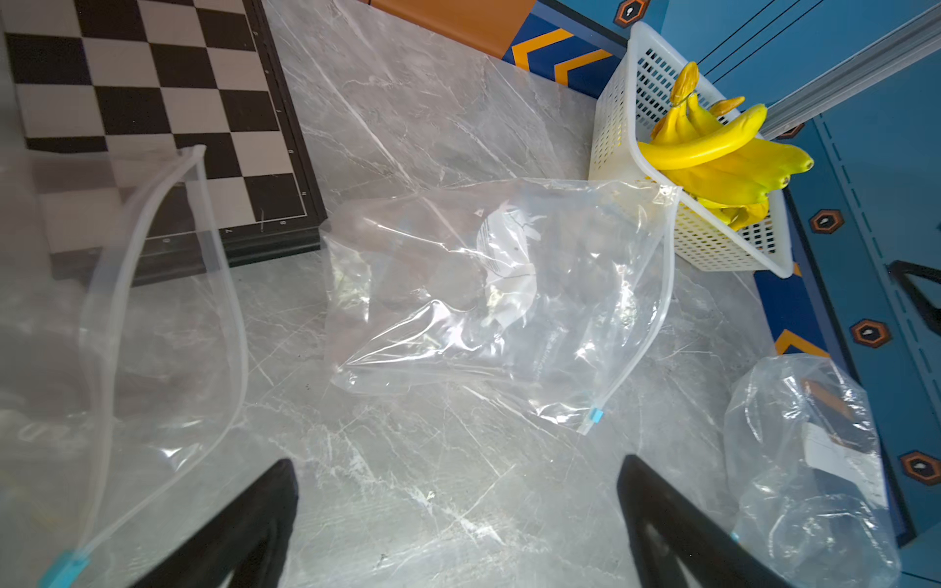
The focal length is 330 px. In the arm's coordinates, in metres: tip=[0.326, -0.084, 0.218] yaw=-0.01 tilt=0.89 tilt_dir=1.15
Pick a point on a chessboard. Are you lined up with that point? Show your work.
Chessboard: at (142, 78)
Spot straight below the gripper: (348, 432)
Error right in the image ≈ -0.172 m
Error up in the image ≈ 0.226 m
Image right, in the arm's axes = (cos(yaw), sin(yaw)) = (cos(-0.01), sin(-0.01)) = (1.000, -0.010)
Image up, in the arm's axes = (-sin(yaw), cos(yaw)) = (0.010, 1.000)
Move = error right × image right + error up × image up = -0.172 × (1.000, -0.010) + 0.226 × (0.010, 1.000) = (-0.170, 0.228) m
Target = tip + move = (0.326, -0.084) + (-0.170, 0.228) = (0.156, 0.144) m
Distance to move = √((-0.170)² + 0.228²) = 0.284 m
Lined up (within 0.02 m)? 0.284 ≥ 0.02, so no
